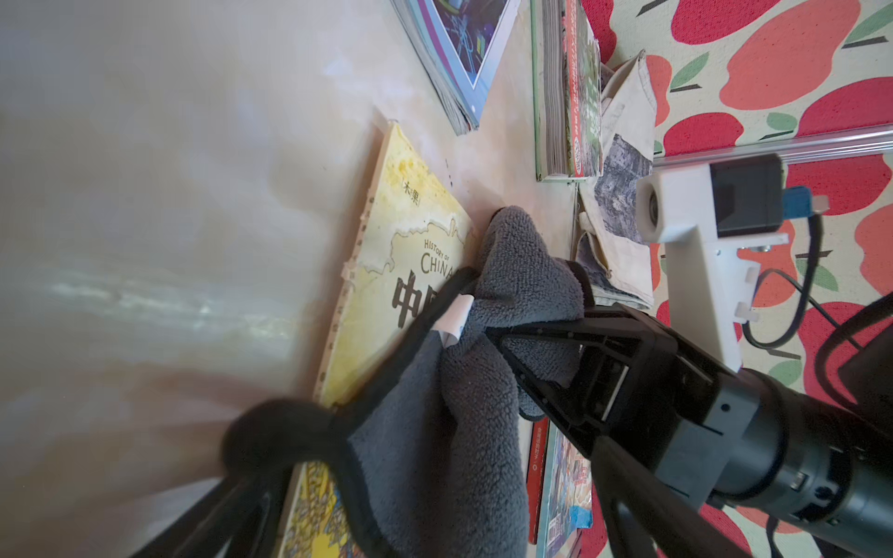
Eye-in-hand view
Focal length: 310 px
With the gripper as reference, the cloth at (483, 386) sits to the right.
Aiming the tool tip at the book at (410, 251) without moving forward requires 1.4 cm to the left and 3.3 cm up.
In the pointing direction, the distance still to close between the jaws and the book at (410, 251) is 6.6 cm.
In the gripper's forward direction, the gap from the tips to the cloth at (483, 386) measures 3.9 cm.
